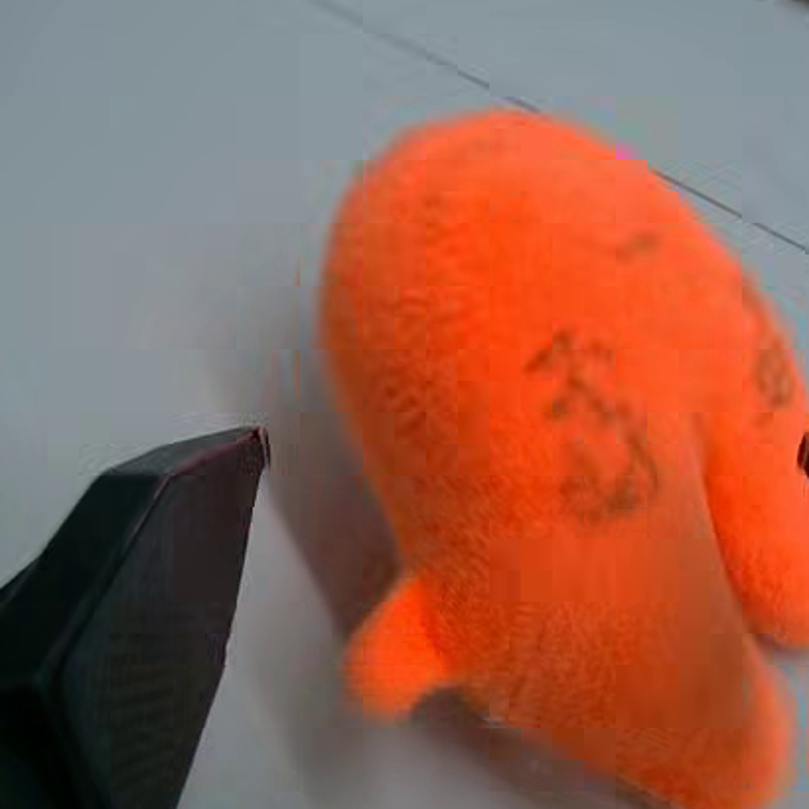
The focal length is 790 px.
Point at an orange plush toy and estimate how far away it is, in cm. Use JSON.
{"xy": [575, 395], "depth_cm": 10.1}
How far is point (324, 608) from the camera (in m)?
0.12
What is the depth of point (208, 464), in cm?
8.3
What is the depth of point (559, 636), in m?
0.10
